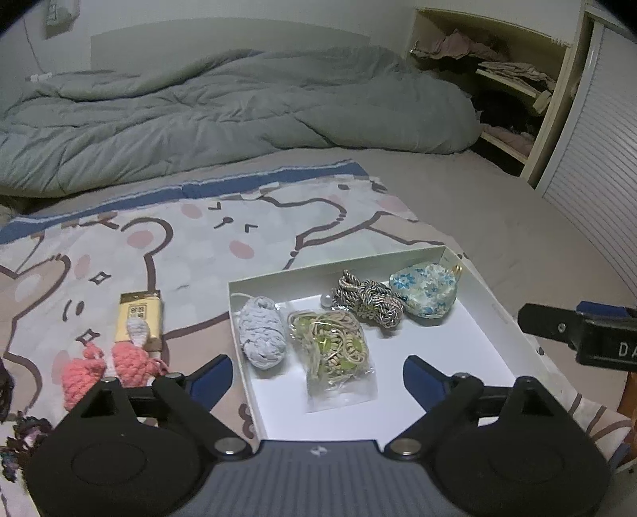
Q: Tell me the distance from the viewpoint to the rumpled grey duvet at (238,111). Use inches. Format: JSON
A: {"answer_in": 24.7}
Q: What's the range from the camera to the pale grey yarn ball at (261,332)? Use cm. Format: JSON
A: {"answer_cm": 28.6}
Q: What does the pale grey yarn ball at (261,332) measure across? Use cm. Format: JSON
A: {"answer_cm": 4.8}
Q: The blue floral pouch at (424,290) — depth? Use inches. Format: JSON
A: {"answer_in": 14.1}
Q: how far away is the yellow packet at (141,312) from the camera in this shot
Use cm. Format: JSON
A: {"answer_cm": 29.3}
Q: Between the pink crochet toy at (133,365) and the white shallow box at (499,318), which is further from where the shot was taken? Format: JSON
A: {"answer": "white shallow box"}
